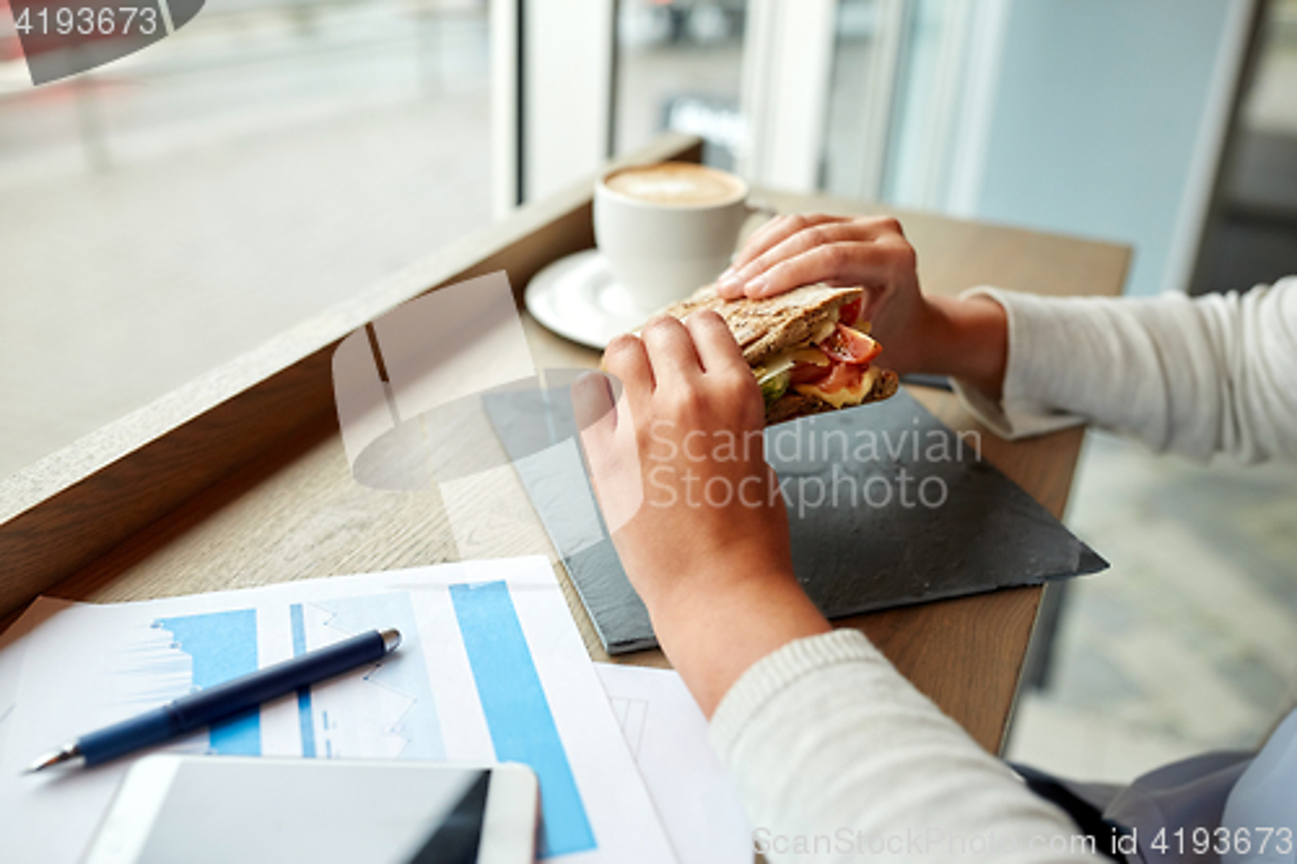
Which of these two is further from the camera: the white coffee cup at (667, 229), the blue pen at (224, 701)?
The white coffee cup
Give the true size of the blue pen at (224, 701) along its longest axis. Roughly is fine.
15 cm
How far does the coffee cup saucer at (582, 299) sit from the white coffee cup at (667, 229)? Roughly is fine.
8 cm
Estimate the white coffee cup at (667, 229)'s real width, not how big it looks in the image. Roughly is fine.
10 cm
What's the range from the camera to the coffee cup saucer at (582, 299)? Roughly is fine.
81 cm
